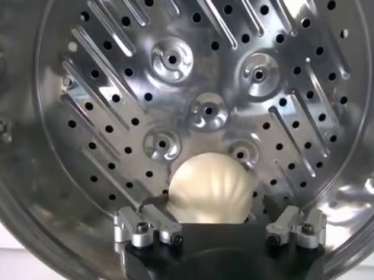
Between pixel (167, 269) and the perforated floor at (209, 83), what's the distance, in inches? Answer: Estimated: 5.6 inches.
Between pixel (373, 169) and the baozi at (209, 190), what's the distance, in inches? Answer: Estimated: 5.4 inches.
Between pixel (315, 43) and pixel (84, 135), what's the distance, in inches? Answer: Estimated: 8.3 inches.
